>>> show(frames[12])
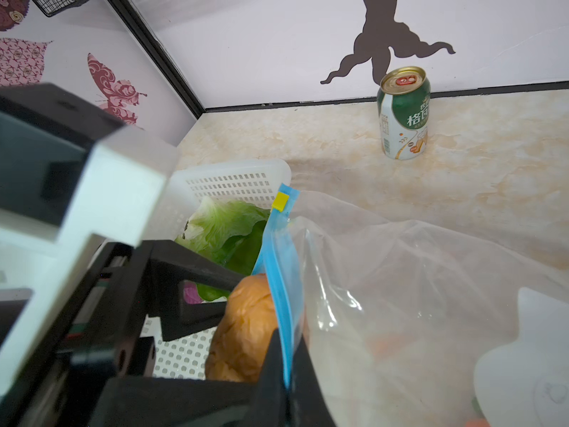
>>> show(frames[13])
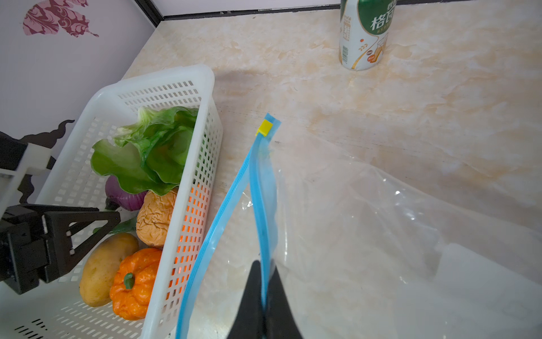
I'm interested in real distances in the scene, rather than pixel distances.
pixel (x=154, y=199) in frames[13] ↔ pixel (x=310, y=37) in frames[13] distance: 38.8 centimetres.
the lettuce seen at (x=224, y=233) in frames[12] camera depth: 29.6 centimetres.
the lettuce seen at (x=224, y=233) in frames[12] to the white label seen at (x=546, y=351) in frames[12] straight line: 33.1 centimetres.
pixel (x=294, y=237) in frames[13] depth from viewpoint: 24.9 centimetres.
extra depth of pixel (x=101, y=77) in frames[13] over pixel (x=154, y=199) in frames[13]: 29.3 centimetres.
